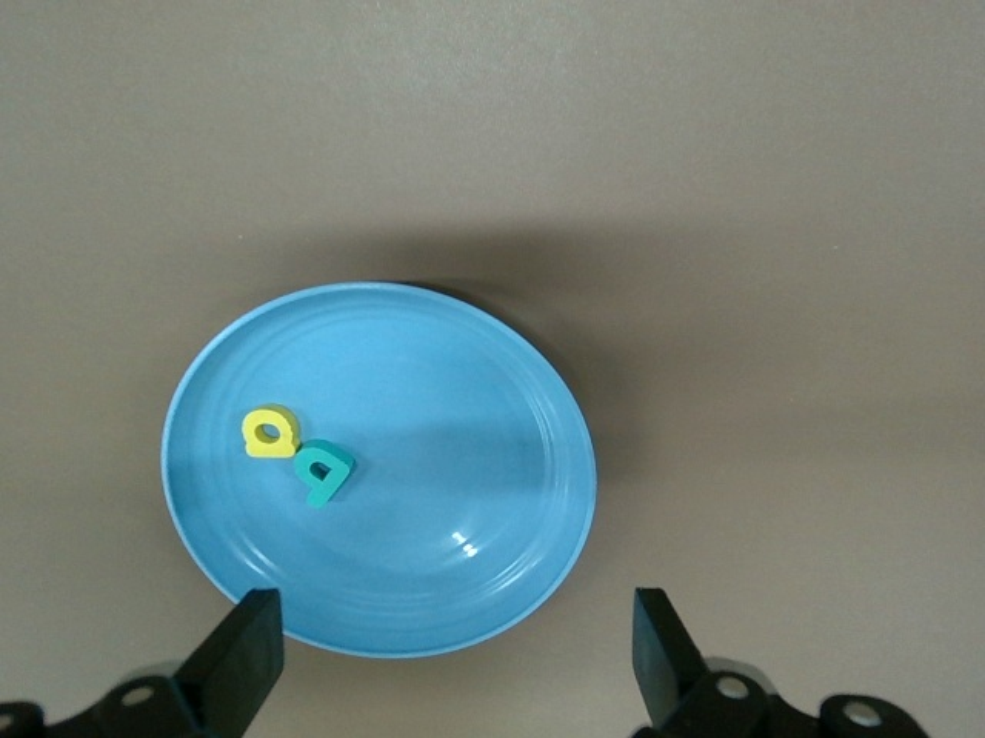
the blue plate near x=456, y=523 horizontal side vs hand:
left
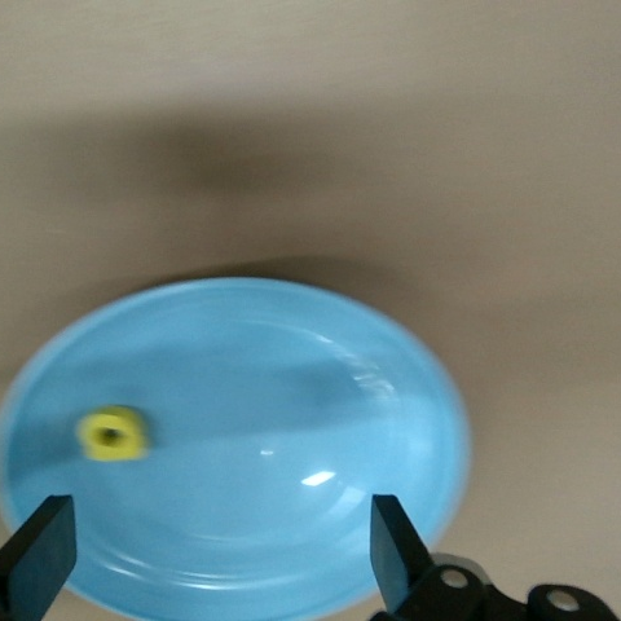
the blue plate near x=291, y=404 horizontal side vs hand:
right
